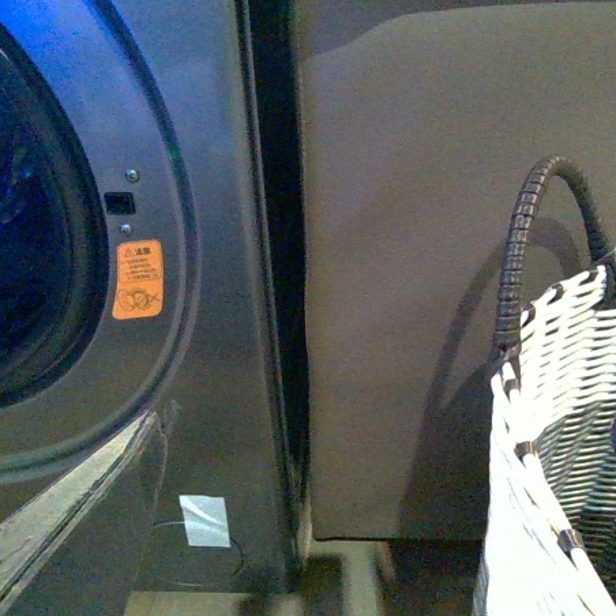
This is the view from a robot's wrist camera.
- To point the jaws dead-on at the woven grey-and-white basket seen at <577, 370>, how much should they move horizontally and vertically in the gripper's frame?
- It's 16 cm right and 17 cm down in the gripper's frame.
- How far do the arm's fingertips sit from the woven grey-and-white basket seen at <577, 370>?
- That's about 33 cm.
